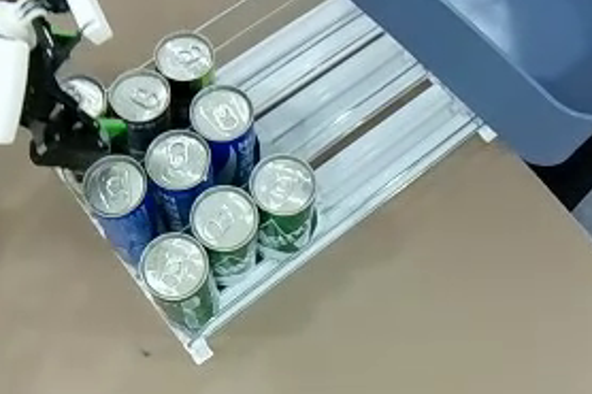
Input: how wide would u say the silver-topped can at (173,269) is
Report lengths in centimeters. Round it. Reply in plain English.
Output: The silver-topped can at (173,269) is approximately 5 centimeters in width.
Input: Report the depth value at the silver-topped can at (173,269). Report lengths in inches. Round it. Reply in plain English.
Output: Along the camera's viewing axis, the silver-topped can at (173,269) is 22 inches out.
